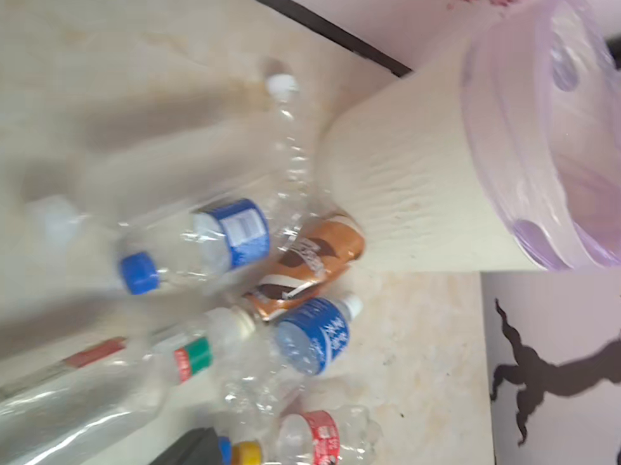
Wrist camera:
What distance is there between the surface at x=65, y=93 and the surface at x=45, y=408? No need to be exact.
I get 22 cm.
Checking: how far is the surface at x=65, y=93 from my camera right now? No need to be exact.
40 cm, roughly.
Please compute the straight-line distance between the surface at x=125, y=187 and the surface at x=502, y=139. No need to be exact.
That's roughly 32 cm.
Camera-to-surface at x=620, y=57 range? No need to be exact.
The camera is 61 cm from the surface at x=620, y=57.
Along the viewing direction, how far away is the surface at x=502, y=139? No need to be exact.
The camera is 32 cm from the surface at x=502, y=139.
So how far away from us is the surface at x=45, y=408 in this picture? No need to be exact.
36 cm or so.
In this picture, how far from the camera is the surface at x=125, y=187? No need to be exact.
Looks like 41 cm.
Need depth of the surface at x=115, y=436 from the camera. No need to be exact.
38 cm.
